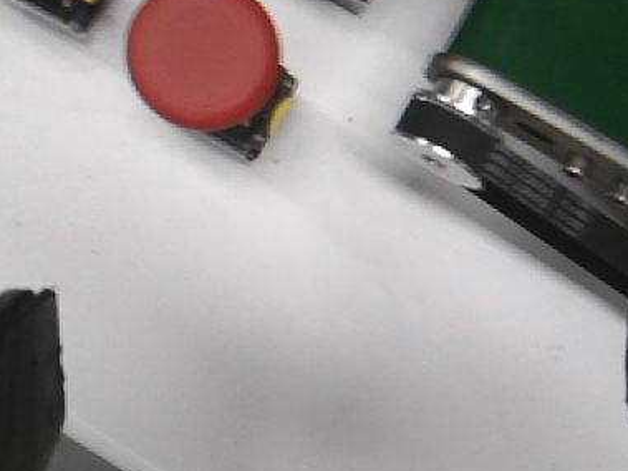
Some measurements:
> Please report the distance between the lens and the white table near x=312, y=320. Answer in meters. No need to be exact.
0.27
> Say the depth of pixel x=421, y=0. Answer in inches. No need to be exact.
11
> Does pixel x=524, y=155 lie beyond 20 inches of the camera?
no
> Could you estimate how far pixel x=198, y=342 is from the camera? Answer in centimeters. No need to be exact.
27
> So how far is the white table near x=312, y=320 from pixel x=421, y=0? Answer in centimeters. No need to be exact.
11
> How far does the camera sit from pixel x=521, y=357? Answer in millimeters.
270
